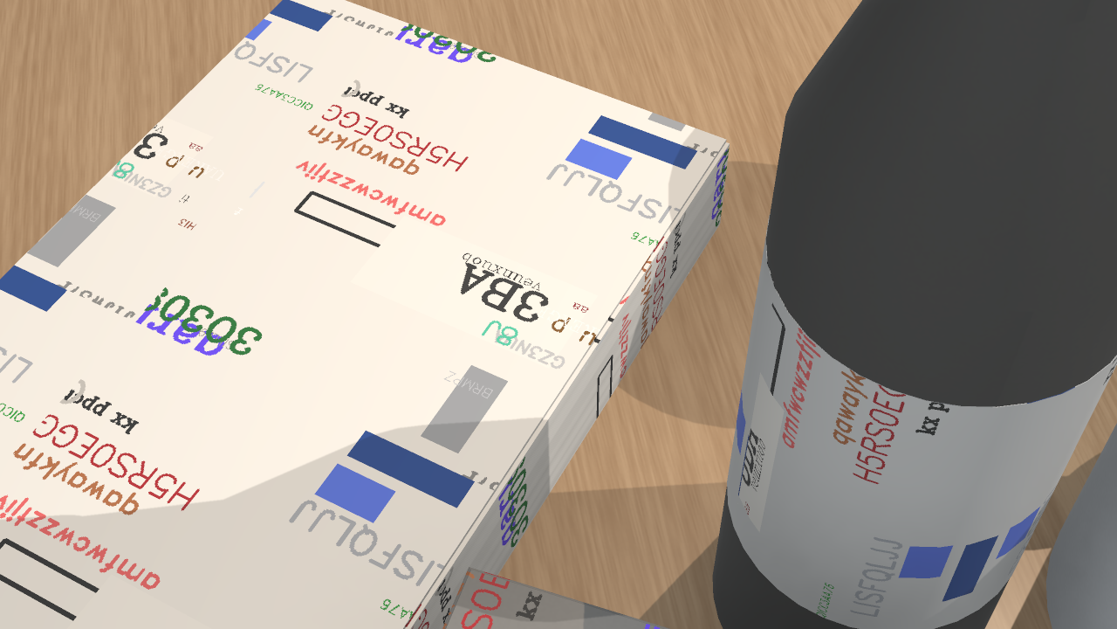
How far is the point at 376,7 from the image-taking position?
0.45m

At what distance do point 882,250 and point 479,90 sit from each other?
7.81 inches

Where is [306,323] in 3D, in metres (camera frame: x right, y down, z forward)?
(-0.058, 0.002, 0.333)

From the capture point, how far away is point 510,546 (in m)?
0.33

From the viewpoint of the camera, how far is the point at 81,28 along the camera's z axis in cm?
44.5

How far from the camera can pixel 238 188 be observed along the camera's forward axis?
0.36 metres

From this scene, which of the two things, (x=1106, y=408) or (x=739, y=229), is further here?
(x=739, y=229)

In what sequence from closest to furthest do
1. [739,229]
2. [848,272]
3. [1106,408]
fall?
[848,272], [1106,408], [739,229]

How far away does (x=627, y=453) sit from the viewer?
0.35 m

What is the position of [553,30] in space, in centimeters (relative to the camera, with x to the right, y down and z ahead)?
(-0.1, -8.7, 44.3)

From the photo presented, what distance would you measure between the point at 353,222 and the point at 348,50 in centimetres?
6.3

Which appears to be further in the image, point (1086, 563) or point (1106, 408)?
point (1106, 408)

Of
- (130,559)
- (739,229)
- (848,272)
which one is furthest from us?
(739,229)

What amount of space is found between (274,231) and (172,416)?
0.184ft

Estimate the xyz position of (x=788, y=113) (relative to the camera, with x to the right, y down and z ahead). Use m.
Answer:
(0.035, -0.031, 0.221)

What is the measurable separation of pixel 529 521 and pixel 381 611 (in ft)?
0.18

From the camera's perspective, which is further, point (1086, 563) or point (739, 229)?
point (739, 229)

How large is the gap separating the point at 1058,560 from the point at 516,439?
0.12 m

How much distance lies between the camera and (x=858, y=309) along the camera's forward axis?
8.27 inches

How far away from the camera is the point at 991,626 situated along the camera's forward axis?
1.046 ft

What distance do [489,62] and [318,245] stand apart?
0.248ft

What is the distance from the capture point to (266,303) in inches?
13.25

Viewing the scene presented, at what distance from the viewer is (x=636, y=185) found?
0.36m
